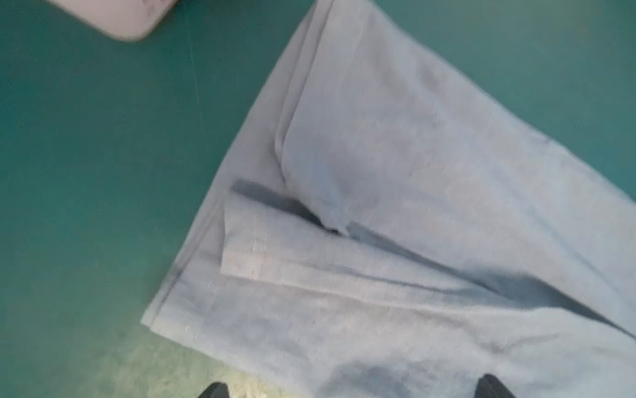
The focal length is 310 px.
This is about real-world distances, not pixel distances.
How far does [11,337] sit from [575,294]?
0.351m

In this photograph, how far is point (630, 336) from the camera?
0.219m

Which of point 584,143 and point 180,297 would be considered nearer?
point 180,297

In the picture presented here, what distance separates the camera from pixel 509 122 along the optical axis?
0.213 m

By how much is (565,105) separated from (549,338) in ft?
0.544

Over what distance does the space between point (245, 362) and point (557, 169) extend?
0.250 meters

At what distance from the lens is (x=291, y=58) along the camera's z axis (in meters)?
0.197

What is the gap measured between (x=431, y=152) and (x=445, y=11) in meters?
0.098

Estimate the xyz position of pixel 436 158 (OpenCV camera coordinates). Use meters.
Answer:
(0.081, -0.026, 0.203)

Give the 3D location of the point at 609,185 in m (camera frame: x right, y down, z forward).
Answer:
(0.231, -0.010, 0.222)

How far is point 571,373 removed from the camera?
21.1cm

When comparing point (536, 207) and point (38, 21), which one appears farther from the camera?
point (536, 207)

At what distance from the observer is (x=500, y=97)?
0.705ft

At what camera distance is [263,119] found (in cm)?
19.3

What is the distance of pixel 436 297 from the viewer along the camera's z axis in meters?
0.200

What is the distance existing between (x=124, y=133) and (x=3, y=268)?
85 millimetres

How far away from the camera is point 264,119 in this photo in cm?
19.3

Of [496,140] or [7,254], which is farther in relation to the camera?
[496,140]

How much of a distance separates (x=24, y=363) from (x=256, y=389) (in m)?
0.117

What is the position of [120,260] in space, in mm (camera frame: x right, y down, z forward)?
(-106, 31, 180)

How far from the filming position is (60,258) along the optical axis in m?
0.177
